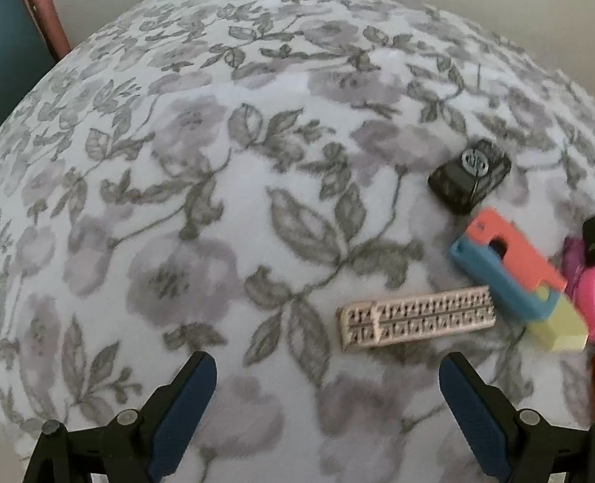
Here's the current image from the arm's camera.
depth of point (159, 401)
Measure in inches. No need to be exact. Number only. 3
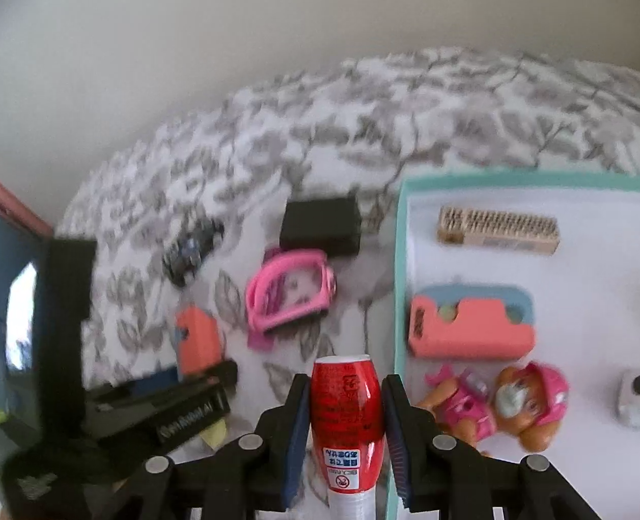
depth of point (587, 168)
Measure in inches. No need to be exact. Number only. 7
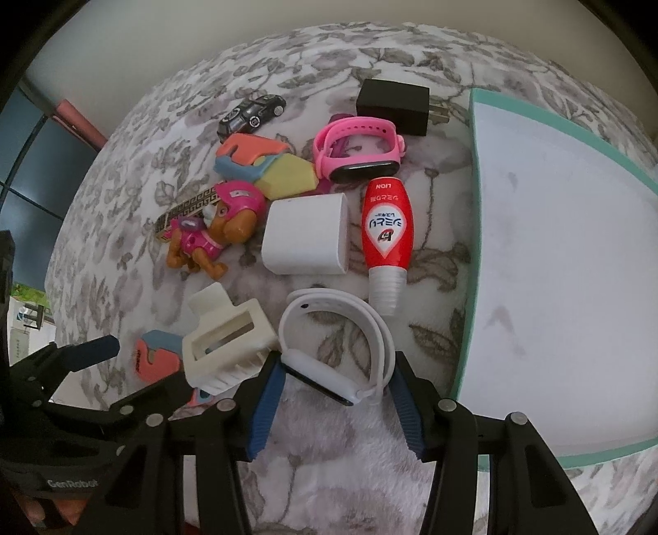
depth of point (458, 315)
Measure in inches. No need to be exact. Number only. 5
